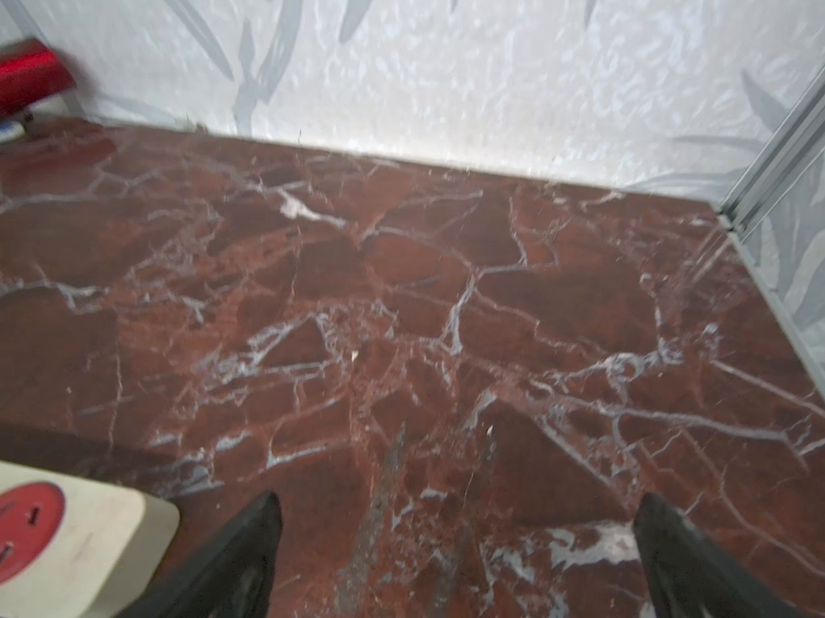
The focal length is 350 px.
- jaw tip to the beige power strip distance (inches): 7.0
